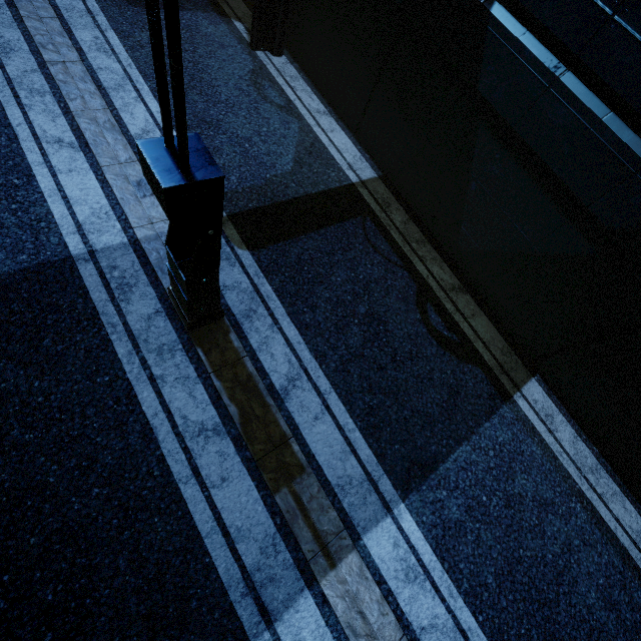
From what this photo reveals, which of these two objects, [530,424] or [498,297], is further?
[498,297]

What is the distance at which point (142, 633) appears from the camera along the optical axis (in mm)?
3055

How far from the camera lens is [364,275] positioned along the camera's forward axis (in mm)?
5684

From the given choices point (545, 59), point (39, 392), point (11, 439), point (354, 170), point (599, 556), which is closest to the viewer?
point (11, 439)

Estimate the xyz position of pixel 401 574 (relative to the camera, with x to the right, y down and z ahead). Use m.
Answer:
(0.99, 3.10, 3.92)

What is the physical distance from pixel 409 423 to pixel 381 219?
12.8 ft

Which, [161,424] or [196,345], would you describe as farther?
[196,345]

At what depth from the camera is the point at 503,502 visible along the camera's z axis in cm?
470

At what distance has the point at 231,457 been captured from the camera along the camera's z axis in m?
3.92

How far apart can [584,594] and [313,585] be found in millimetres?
3951

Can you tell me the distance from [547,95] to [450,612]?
659 cm

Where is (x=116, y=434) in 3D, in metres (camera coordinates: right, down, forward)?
(-2.32, 1.29, 3.64)

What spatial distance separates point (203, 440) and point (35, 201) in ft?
13.4

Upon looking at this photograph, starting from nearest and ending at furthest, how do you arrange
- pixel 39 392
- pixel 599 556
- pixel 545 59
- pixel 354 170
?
pixel 39 392 < pixel 545 59 < pixel 599 556 < pixel 354 170

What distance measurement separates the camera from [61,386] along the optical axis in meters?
3.68

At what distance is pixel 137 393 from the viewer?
3.88 metres

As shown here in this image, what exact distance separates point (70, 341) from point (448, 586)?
557 cm

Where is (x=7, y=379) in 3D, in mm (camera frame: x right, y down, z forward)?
(-3473, 650, 3557)

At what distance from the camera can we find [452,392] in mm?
5223

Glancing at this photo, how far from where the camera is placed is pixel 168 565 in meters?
3.31

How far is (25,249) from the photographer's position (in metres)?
4.17

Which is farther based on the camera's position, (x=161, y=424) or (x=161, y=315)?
(x=161, y=315)

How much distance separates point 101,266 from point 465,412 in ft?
19.0
